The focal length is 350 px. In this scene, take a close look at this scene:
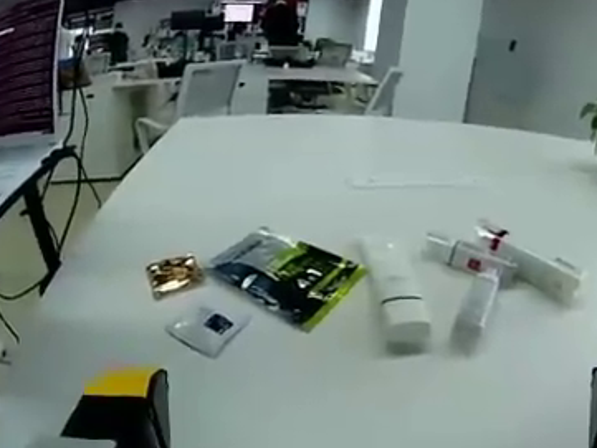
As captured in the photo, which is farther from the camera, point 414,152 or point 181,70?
point 181,70

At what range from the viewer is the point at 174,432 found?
0.223 meters

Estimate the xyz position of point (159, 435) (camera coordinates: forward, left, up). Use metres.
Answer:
(0.083, 0.044, -0.060)

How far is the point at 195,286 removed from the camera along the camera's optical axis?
37.5cm

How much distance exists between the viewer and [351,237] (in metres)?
0.468

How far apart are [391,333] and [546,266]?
217 mm

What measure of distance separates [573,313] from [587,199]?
49.0 cm

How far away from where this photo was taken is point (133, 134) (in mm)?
2578

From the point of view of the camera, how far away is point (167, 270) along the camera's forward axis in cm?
39.6

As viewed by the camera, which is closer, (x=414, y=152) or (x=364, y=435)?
(x=364, y=435)

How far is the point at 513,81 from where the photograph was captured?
9.530 ft

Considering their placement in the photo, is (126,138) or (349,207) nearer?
(349,207)

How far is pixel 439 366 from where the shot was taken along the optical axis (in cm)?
27.4

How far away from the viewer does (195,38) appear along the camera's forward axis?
17.364 ft

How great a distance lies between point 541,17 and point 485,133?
2.660 m

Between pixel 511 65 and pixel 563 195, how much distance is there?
321.0cm

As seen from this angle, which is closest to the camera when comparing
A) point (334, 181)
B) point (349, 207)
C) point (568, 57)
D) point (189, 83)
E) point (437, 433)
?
point (437, 433)

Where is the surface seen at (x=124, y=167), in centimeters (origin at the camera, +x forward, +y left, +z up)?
(257.2, 143.1, 42.8)

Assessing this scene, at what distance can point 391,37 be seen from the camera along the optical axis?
9.109 ft

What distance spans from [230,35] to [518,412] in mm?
5184

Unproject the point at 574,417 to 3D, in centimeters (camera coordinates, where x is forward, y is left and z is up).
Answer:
(19.5, -22.1, -17.3)

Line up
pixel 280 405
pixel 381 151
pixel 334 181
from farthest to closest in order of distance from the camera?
pixel 381 151 > pixel 334 181 > pixel 280 405

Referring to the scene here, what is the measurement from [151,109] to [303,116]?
85.85 inches
